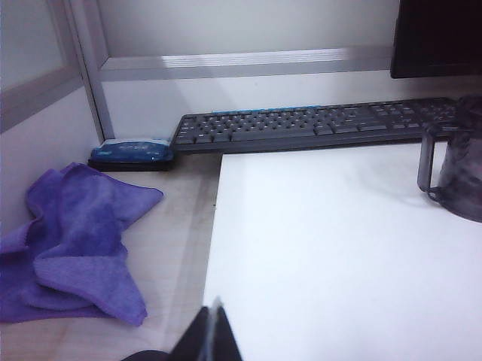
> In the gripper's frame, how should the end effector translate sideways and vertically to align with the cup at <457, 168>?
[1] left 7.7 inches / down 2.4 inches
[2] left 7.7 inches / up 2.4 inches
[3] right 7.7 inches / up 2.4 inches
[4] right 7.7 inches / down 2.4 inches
4
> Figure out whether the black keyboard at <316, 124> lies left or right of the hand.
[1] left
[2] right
2
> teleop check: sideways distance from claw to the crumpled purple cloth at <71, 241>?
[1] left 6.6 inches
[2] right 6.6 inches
1
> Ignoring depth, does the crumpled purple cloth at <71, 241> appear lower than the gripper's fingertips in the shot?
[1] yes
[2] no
2
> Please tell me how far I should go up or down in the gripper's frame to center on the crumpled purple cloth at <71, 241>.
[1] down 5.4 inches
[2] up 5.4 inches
1
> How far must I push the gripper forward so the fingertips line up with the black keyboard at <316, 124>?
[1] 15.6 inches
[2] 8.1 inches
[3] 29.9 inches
1
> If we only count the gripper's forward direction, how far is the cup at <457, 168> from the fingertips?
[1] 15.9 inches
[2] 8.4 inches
2
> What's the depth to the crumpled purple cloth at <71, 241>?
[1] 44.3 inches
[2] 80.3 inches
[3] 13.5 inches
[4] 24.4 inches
3
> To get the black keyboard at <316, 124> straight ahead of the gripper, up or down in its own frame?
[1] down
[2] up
1
